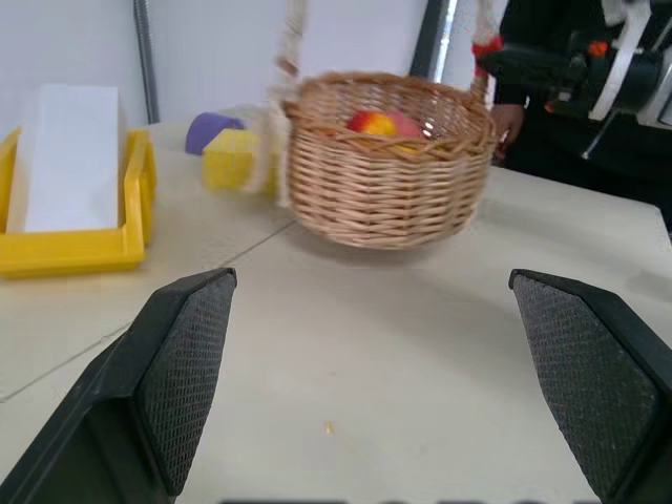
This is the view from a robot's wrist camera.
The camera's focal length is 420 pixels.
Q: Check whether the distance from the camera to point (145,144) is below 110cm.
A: yes
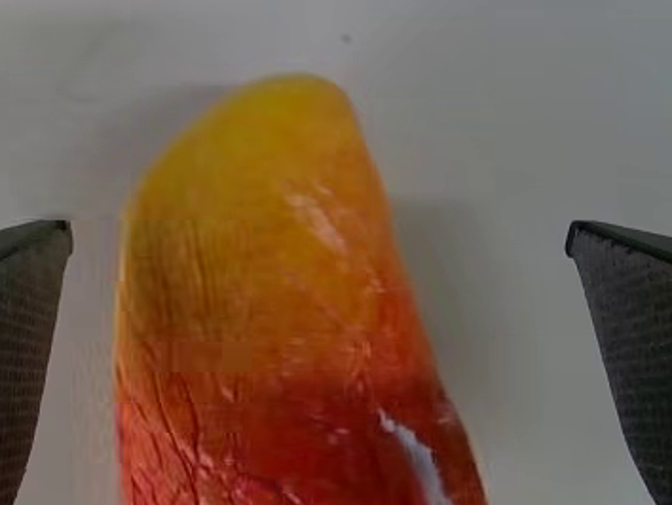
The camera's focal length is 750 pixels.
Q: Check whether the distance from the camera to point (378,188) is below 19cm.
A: yes
